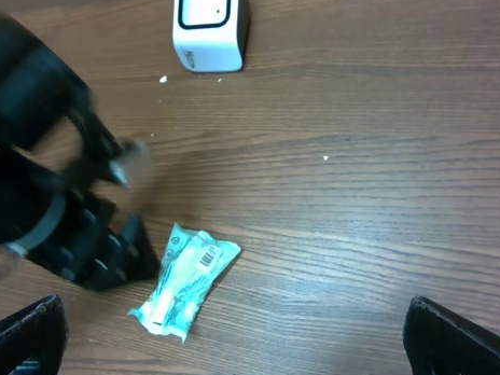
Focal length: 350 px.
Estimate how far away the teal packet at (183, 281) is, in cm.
37.8
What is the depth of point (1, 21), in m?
0.20
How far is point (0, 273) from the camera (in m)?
0.50
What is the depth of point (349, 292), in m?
0.36
